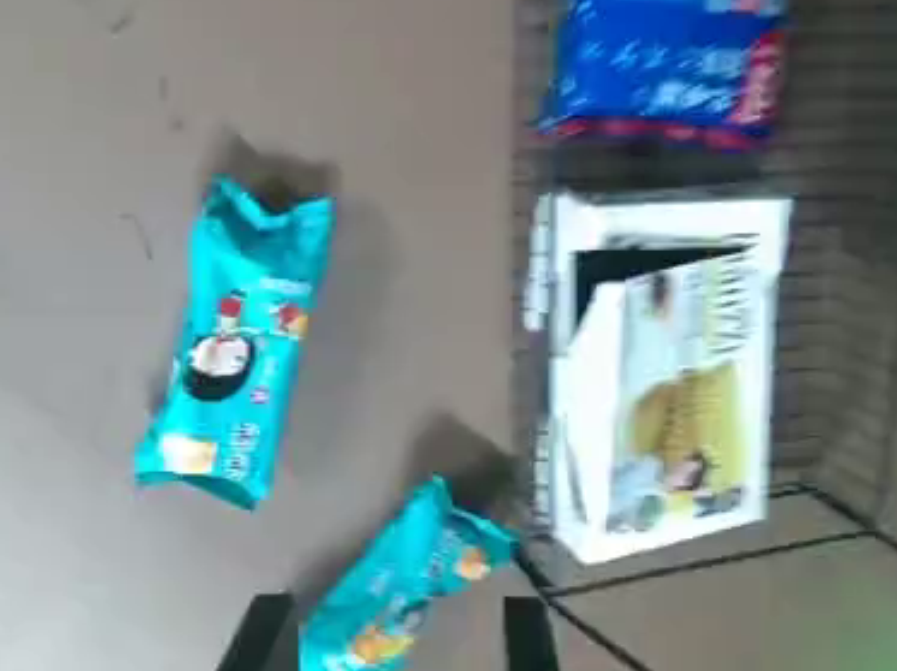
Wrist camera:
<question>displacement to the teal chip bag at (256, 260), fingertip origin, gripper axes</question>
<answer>Roughly 6.9 centimeters to the left, 5.0 centimeters up and 20.9 centimeters forward.</answer>
